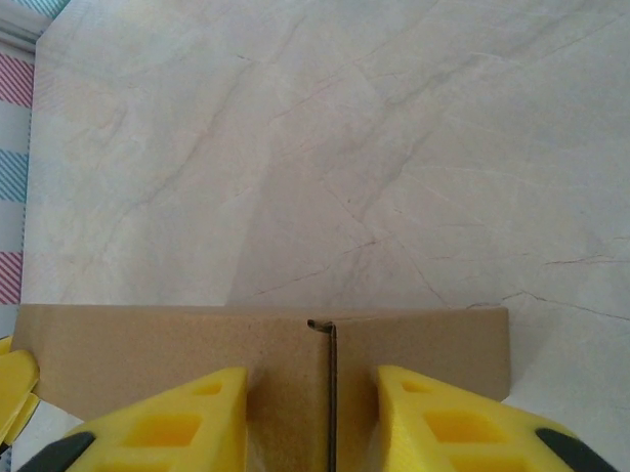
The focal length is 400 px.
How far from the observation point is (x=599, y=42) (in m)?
0.177

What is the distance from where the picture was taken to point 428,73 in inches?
8.87

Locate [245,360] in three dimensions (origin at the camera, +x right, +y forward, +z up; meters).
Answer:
(-0.017, 0.096, -0.030)

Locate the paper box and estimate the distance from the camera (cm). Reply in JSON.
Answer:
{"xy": [137, 348], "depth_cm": 12.8}

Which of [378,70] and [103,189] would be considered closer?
[378,70]

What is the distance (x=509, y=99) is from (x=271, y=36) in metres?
0.190

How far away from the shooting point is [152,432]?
0.232 ft

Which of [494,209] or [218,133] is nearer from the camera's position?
[494,209]

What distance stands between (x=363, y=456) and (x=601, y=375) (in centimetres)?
13.4

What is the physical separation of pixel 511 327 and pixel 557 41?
5.27 inches

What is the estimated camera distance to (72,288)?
49.5 cm

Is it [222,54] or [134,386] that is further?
[222,54]

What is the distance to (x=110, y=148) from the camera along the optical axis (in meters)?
0.463

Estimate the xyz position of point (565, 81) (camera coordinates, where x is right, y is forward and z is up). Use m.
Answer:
(0.114, 0.184, 0.070)

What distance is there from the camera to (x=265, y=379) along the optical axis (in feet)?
0.294

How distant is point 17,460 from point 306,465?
2.296ft

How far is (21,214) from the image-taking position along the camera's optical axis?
67.8 cm

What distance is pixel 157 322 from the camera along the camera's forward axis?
12.2cm
